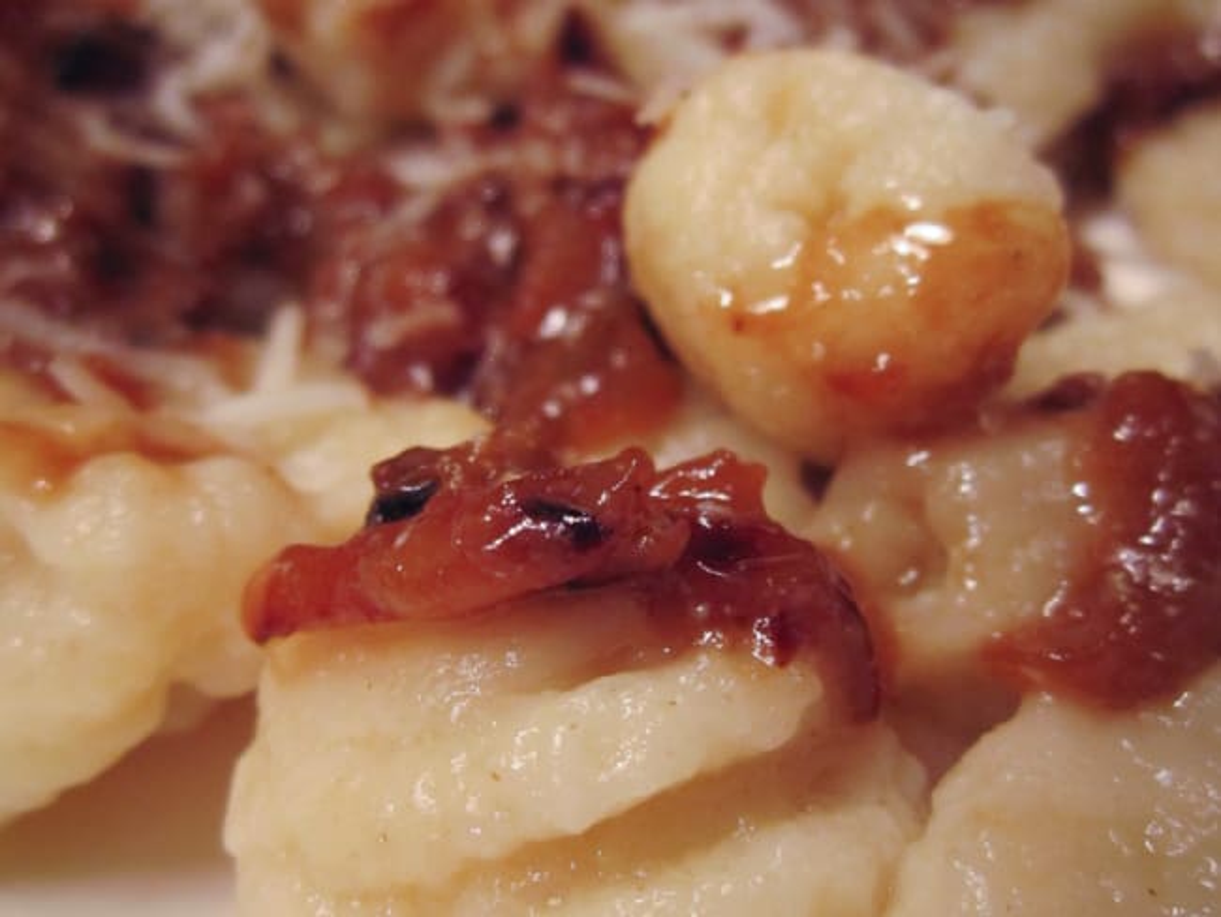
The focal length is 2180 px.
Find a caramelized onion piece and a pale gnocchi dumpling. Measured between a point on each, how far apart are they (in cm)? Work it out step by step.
Caramelized onion piece: at (577, 542), depth ≈ 8.3 cm
Pale gnocchi dumpling: at (842, 247), depth ≈ 9.2 cm
Gap across the image ≈ 1.6 cm
Depth gap = 9.2 − 8.3 = 0.9 cm
Distance = √(gap across the image² + depth gap²) = √(1.6² + 0.9²) = 1.8 cm
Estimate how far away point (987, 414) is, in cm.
9.3
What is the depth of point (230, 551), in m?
0.093
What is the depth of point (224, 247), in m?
0.119
